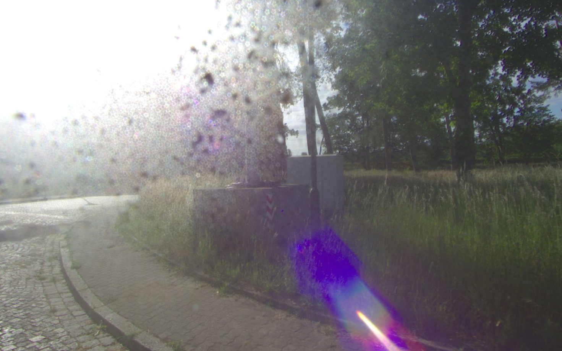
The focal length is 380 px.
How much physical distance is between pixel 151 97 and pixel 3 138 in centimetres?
1998

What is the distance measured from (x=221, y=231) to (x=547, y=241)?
12.5 feet

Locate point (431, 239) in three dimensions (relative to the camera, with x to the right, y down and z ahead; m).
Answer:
(1.92, 0.79, 5.00)

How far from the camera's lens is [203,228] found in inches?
223

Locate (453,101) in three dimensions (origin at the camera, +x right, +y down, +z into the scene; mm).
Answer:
(8005, -3356, 18235)

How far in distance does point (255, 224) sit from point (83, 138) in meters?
41.2

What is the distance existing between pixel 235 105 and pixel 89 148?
28.2 metres

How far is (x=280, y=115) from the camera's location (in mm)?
12534

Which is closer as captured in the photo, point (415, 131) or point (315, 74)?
point (315, 74)

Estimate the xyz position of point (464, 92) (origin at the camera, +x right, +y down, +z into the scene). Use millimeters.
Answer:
(7186, -3164, 15422)

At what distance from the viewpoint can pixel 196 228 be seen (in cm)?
569

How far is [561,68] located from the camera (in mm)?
15251

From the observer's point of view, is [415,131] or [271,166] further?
[415,131]

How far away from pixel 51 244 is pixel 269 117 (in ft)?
24.0

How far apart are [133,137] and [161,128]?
5.50 metres

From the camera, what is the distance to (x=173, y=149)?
53.6 meters

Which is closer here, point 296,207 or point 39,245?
point 296,207

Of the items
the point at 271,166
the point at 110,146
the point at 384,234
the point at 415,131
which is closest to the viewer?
the point at 384,234

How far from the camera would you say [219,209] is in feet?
18.4

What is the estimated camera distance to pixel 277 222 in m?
5.25

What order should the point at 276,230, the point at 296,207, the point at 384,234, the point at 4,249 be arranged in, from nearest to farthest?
1. the point at 384,234
2. the point at 276,230
3. the point at 296,207
4. the point at 4,249

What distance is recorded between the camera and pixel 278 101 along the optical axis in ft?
41.1

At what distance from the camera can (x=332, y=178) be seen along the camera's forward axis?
769cm
